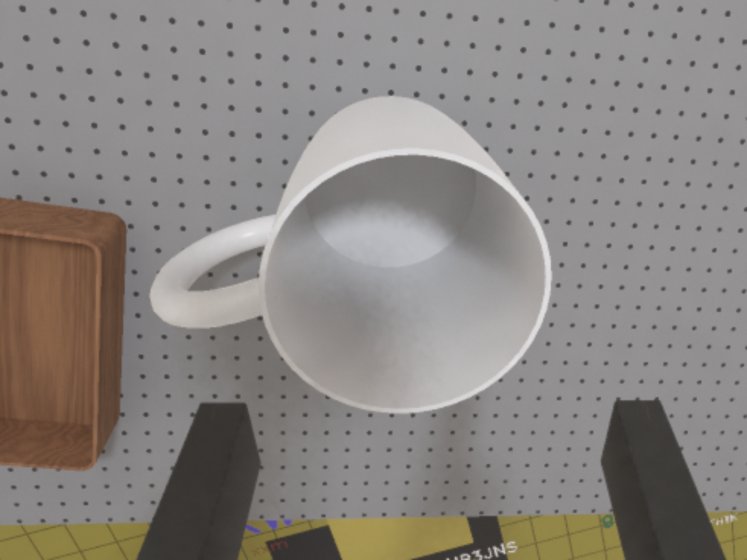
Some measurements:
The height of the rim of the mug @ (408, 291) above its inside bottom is 8.6 cm.
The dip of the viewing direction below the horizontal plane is 65°.
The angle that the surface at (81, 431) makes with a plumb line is 2°.
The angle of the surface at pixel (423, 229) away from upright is 90°.
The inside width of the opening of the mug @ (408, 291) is 7.0 cm.
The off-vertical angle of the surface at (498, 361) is 1°.
